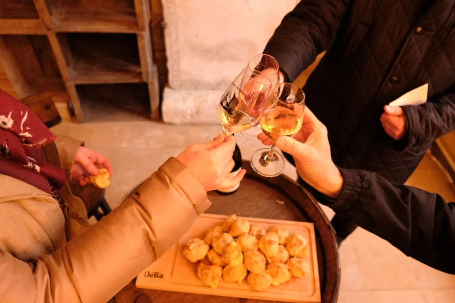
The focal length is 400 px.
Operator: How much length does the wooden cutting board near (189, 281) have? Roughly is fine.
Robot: I'd guess 370 millimetres.
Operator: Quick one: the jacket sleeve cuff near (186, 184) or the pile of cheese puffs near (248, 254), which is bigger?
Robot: The pile of cheese puffs is the bigger object.
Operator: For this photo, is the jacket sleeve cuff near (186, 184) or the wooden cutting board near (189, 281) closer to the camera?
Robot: The jacket sleeve cuff, it seems.
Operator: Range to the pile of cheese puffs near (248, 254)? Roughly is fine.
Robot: I'd say 865 millimetres.
